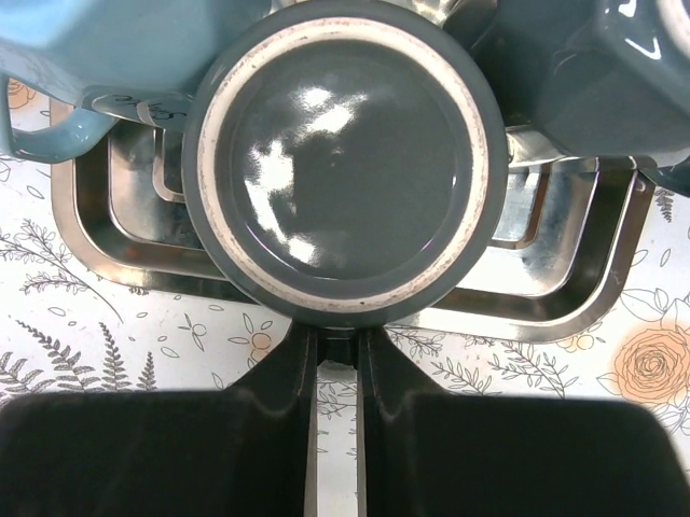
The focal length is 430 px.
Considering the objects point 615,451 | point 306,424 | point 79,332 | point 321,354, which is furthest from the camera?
point 79,332

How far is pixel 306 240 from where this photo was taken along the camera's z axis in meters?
0.107

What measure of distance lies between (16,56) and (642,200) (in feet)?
0.715

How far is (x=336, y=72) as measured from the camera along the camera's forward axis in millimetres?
99

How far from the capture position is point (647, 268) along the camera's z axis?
198 mm

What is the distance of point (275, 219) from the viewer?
0.106 metres

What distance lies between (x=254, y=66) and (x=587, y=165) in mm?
156

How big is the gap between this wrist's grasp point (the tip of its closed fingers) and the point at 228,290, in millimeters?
74

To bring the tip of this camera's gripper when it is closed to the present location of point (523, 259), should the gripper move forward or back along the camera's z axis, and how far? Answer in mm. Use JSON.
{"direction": "forward", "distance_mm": 48}

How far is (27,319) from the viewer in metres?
0.213

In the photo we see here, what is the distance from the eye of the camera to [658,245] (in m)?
0.195

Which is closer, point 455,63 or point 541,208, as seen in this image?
point 455,63

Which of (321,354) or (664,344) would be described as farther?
(664,344)

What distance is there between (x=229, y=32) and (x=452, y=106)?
0.193ft

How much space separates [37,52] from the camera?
0.082 m

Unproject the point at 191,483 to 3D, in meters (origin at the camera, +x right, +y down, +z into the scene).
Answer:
(-0.012, 0.017, 0.032)

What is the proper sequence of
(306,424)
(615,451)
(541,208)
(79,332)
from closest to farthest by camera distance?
(615,451) < (306,424) < (541,208) < (79,332)

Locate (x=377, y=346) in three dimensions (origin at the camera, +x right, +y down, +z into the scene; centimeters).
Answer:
(0.8, 2.1, 10.6)

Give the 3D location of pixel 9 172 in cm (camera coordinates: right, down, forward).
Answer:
(-15.7, -4.2, 19.6)

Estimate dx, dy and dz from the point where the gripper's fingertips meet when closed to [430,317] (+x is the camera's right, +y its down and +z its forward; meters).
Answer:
(0.041, 0.006, 0.048)

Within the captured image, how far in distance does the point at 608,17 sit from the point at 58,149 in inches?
6.87

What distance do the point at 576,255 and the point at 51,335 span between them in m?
0.262

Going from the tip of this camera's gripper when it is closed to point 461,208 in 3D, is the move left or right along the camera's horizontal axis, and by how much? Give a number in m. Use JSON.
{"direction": "right", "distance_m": 0.030}

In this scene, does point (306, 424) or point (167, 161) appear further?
point (167, 161)

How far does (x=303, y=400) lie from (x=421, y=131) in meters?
0.067

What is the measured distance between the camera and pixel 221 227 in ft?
0.346

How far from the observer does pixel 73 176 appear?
0.613 feet
